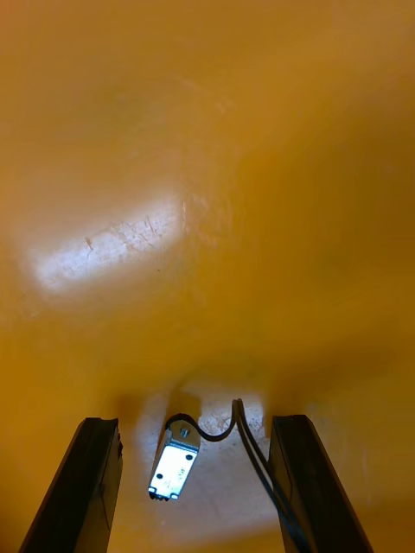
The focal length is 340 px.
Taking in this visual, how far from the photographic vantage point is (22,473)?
0.120 metres

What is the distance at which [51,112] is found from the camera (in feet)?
0.302

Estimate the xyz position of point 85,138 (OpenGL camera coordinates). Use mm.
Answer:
(-31, 36, -93)

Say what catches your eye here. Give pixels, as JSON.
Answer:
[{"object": "short black cable", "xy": [212, 437]}]

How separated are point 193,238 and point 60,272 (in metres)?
0.042

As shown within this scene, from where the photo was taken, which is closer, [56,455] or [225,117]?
[225,117]

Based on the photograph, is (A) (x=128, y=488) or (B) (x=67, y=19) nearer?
(B) (x=67, y=19)

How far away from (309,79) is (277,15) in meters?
0.017

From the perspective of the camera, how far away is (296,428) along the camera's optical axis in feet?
0.300

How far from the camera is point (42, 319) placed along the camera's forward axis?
10.6 cm

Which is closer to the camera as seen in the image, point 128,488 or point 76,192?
point 76,192

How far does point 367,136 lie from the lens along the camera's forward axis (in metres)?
0.085

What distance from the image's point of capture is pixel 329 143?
0.087 metres

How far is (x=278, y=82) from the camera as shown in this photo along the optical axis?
85mm

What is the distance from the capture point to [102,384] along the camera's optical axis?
109 millimetres

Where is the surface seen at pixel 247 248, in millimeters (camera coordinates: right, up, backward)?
(13, 5, -95)

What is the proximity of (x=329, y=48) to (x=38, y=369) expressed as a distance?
12.4 centimetres
